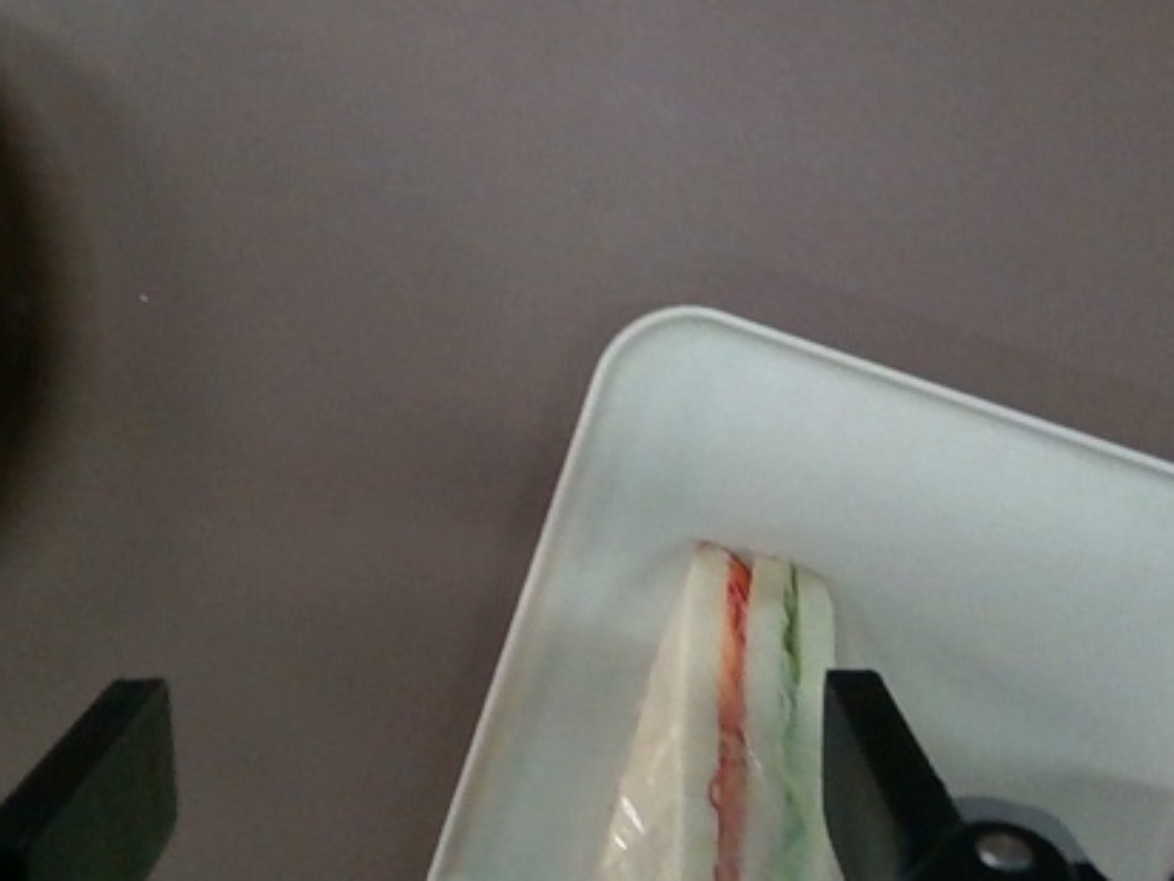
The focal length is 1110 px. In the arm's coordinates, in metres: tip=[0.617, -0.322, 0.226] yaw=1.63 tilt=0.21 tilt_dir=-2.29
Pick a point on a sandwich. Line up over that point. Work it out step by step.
Sandwich: at (722, 785)
Spot straight below the gripper: (630, 420)
Gap right in the picture: about 0.031 m
Gap up in the picture: about -0.100 m
Picture right, in the arm's axes = (cos(yaw), sin(yaw)) = (cos(1.63), sin(1.63)) = (-0.059, 0.998)
Picture up, in the arm's axes = (-sin(yaw), cos(yaw)) = (-0.998, -0.059)
Move = gap right * picture right + gap up * picture up = 0.031 * (-0.059, 0.998) + (-0.100) * (-0.998, -0.059) = (0.098, 0.037) m
New position = tip + move = (0.617, -0.322) + (0.098, 0.037) = (0.715, -0.285) m
Distance to move = sqrt(0.098^2 + 0.037^2) = 0.105 m
Lined up to begin with (within 0.02 m)? 0.105 >= 0.02, so no
